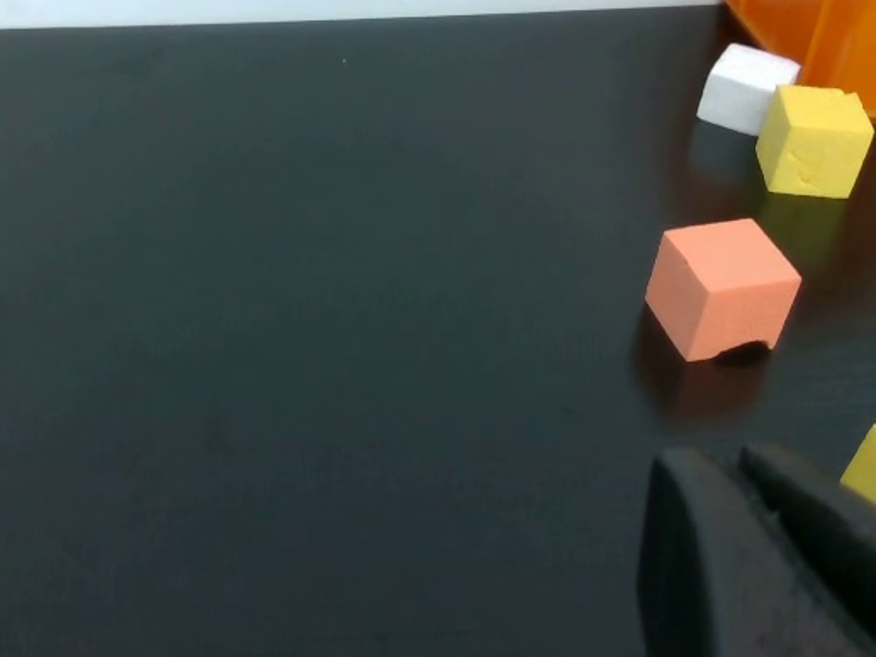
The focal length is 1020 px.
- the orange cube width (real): 2.2 inches.
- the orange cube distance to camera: 14.4 inches.
